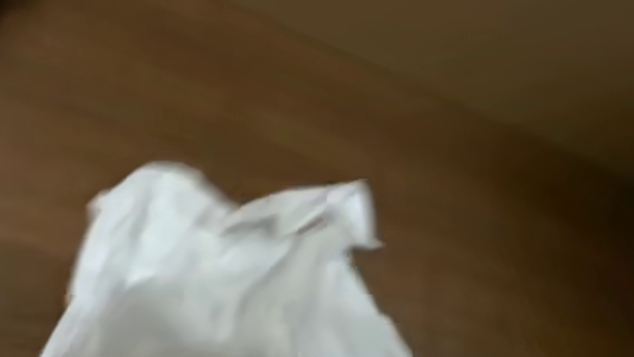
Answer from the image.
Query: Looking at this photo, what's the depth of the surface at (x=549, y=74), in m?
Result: 0.817 metres
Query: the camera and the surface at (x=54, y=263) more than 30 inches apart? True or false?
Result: False
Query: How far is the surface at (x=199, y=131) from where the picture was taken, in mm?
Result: 616 millimetres
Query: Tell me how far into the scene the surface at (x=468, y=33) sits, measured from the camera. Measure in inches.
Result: 30.0 inches
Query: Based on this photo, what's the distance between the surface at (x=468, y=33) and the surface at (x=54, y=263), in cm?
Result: 56.5 centimetres
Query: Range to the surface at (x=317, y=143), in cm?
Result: 69.3 centimetres
